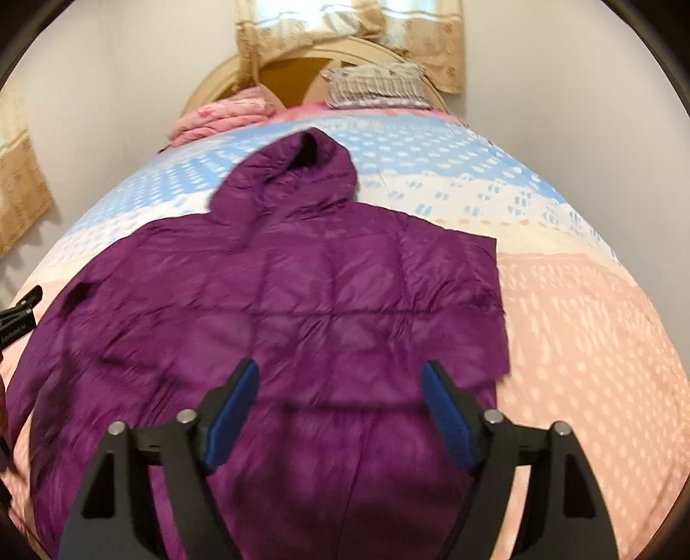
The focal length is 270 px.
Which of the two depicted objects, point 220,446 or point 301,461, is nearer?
point 220,446

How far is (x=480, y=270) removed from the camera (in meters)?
0.20

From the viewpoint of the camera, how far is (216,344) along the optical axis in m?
0.18

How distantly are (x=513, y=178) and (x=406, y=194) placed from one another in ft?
0.90

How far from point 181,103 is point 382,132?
5.477 ft

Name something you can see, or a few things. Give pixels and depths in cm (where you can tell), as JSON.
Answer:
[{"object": "cream headboard", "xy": [293, 56]}, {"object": "grey pillow", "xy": [375, 86], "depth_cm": 107.3}, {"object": "large purple quilted hooded jacket", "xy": [302, 293], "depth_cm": 20.6}, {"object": "folded pink blanket", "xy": [220, 116], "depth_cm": 102.1}]

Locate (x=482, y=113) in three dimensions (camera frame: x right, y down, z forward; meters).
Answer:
(0.957, -1.191, 1.242)

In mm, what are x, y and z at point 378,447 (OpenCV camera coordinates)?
(22, 83, 124)

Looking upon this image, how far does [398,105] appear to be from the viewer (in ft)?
3.52

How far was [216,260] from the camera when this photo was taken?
24.8 cm

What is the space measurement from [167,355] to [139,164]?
243.4 centimetres

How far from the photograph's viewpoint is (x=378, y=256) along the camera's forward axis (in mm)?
224

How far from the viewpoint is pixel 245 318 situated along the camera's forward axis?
0.631 feet

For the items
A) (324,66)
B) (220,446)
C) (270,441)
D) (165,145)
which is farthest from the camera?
(165,145)

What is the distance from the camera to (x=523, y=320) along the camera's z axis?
0.613 feet

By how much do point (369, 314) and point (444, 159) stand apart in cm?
46.5

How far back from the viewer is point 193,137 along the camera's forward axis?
40.20 inches

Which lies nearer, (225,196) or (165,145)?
(225,196)
